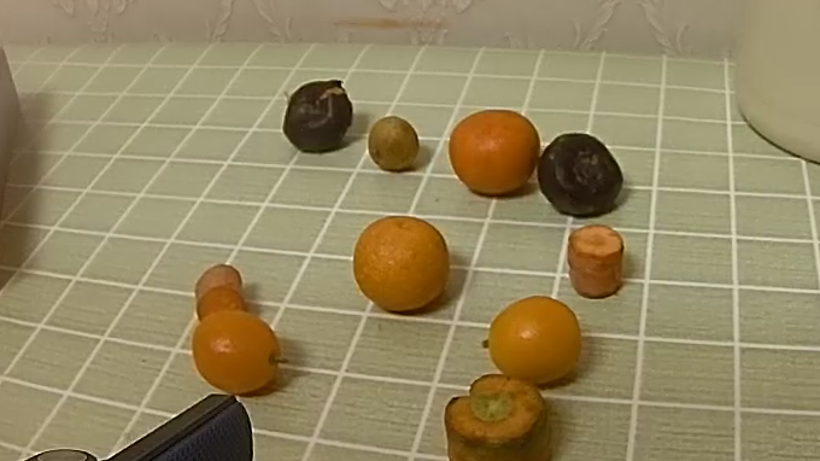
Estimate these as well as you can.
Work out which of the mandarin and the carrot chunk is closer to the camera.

the carrot chunk

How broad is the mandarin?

40 mm

